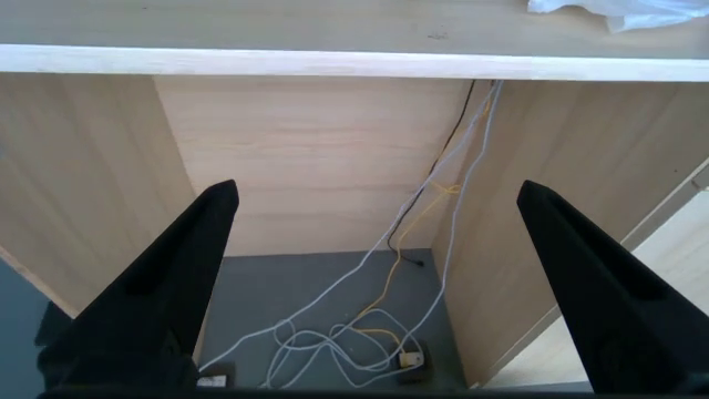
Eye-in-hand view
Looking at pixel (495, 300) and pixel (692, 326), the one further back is pixel (495, 300).
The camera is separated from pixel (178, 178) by ninety centimetres.
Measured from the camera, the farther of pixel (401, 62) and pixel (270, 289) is pixel (270, 289).
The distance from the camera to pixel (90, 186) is fifty-six centimetres.
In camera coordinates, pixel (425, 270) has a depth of one hundred twenty-five centimetres.
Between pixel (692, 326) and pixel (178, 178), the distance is ninety-seven centimetres.
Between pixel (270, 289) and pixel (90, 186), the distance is seventy-one centimetres.
